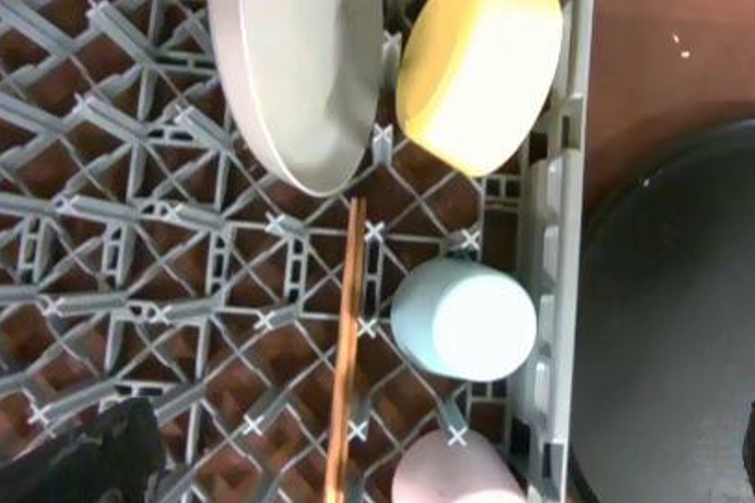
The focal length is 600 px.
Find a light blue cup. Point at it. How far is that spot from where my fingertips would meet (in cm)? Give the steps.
Where the fingertips would meet: pixel (452, 428), depth ≈ 9.5 cm
Light blue cup: pixel (463, 309), depth ≈ 31.3 cm
Ahead = object depth − fingertip depth = 31.3 − 9.5 = 21.8 cm
Right of the fingertips ≈ 0.3 cm
Down from the fingertips ≈ 1.5 cm
Total distance = √(ahead² + right² + down²) = √(21.8² + 0.3² + 1.5²) = 21.9 cm
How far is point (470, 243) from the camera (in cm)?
40.9
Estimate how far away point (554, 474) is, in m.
0.327
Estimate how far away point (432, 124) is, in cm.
31.9
